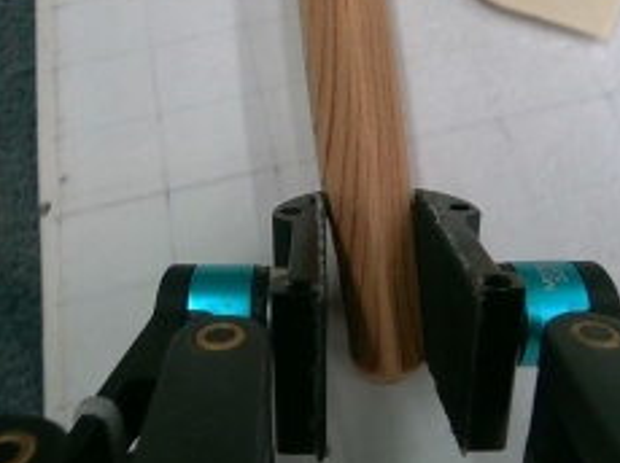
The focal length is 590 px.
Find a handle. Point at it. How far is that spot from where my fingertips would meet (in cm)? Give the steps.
Where the fingertips would meet: at (356, 254), depth ≈ 11.2 cm
Handle: at (346, 39), depth ≈ 10.1 cm
Ahead = object depth - fingertip depth = 10.1 - 11.2 = -1.1 cm
Right of the fingertips ≈ -0.3 cm
Down from the fingertips ≈ -3.8 cm
Distance = √(ahead² + right² + down²) = √((-1.1)² + (-0.3)² + (-3.8)²) = 4.0 cm
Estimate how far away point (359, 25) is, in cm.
10.2
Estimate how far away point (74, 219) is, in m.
0.123
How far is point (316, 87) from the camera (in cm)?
10.4
